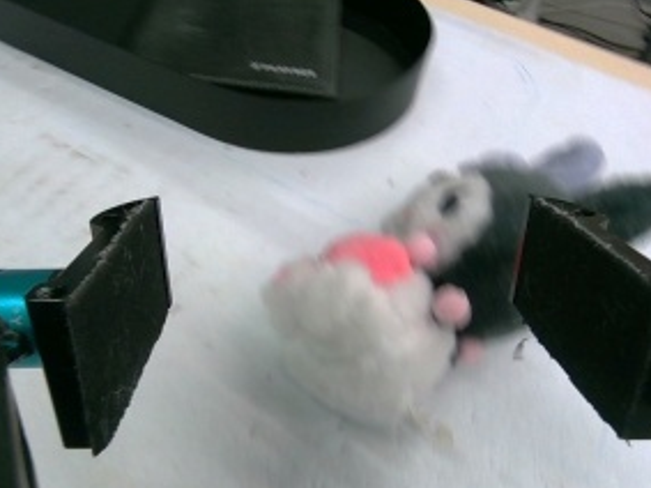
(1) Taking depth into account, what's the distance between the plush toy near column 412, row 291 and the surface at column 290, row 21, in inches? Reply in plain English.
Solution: Roughly 7.7 inches in a straight line.
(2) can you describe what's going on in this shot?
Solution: two dark gripper jaws reach in from the sides over a scuffed white surface. between them are a couple of blurry soft toys, one whitish with a pinkish-red patch and one dark grey with a lighter face. behind them sits a black tray with rounded ends and a dark item inside.
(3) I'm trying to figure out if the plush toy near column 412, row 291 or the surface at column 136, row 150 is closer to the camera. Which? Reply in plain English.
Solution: It's the plush toy near column 412, row 291.
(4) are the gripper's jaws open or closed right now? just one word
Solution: open
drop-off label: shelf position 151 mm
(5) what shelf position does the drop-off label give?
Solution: the label gives a shelf position of 151 mm.
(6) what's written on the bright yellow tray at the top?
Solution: the tray at the top is actually black, not yellow, and the pale lettering on the dark item in it is too blurry to read.
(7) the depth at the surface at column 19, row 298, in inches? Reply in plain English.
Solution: Around 3.1 inches.
